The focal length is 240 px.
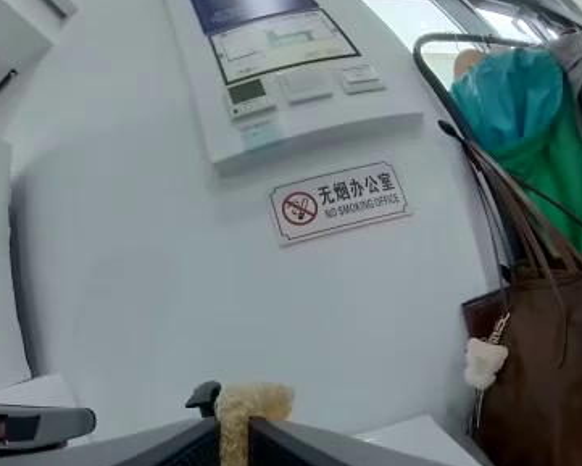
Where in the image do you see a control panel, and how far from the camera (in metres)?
[250, 95], 0.481 metres

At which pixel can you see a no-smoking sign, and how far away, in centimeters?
[336,203], 46.8 centimeters

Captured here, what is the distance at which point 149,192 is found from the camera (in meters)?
0.472

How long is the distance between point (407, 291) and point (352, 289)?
103 millimetres

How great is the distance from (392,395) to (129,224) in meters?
0.626

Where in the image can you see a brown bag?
(577, 392)

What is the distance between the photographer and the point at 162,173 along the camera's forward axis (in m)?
0.484

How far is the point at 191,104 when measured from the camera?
52.9 centimetres

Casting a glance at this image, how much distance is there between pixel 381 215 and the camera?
1.520 ft

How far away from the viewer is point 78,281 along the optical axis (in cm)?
41.5

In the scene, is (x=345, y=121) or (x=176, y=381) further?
(x=345, y=121)

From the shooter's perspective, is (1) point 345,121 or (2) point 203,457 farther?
(1) point 345,121

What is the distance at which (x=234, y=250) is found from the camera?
17.39 inches

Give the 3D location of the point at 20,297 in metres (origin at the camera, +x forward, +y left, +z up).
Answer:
(0.389, 0.708, -0.121)

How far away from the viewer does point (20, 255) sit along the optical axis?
1.385ft

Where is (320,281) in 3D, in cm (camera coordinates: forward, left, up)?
(42.9, -5.3, -8.3)

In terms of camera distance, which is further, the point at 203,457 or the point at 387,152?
the point at 387,152

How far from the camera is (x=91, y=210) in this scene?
0.461 m

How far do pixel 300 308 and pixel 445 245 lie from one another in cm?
30.2

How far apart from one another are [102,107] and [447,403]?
1.072m
